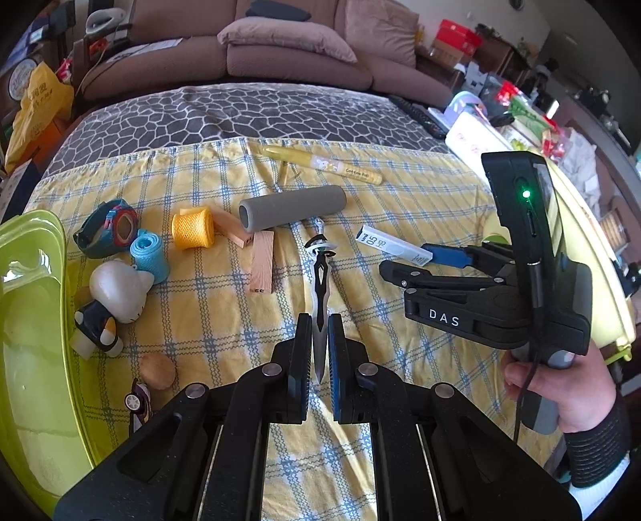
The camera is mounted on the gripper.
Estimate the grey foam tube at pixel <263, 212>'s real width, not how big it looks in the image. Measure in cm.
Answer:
2.6 cm
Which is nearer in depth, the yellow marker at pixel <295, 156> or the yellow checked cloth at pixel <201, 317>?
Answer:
the yellow checked cloth
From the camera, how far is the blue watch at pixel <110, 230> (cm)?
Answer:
14.0 cm
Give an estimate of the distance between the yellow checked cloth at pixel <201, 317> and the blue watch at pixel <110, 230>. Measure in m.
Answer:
0.102 m
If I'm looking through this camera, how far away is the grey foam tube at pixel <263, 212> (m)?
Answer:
0.184 m
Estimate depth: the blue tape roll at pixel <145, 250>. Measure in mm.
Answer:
137 mm
